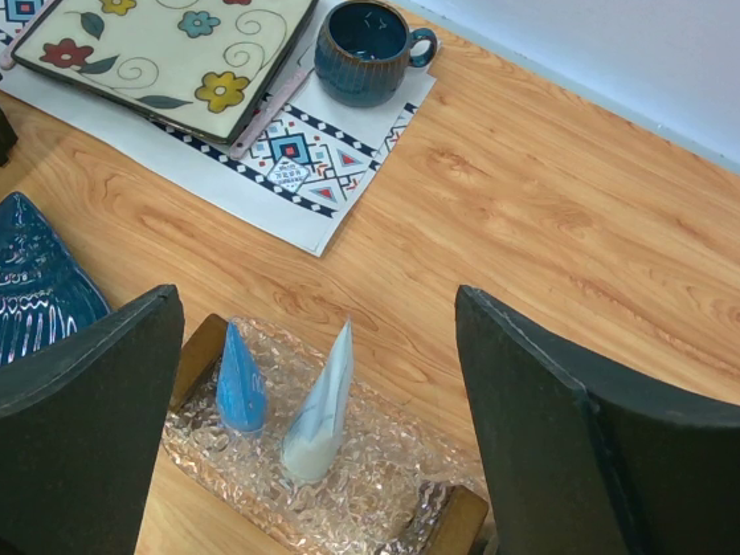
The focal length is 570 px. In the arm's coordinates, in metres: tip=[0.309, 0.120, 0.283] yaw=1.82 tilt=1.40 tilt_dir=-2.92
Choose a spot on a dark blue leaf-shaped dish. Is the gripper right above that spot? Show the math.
Dark blue leaf-shaped dish: pixel (5, 297)
Going straight down, the gripper lands at: (264, 455)
Gap right in the picture ≈ -0.180 m
Gap up in the picture ≈ 0.095 m
Picture right, in the arm's axes = (cos(yaw), sin(yaw)) = (cos(1.82), sin(1.82)) = (-0.247, 0.969)
Picture up, in the arm's axes = (-sin(yaw), cos(yaw)) = (-0.969, -0.247)
Move = gap right * picture right + gap up * picture up = -0.180 * (-0.247, 0.969) + 0.095 * (-0.969, -0.247) = (-0.048, -0.198) m
Target = tip + move = (0.309, 0.120) + (-0.048, -0.198) = (0.261, -0.078) m
Distance to move = sqrt((-0.048)^2 + (-0.198)^2) = 0.204 m
Lined up (within 0.02 m)? 0.204 >= 0.02, so no
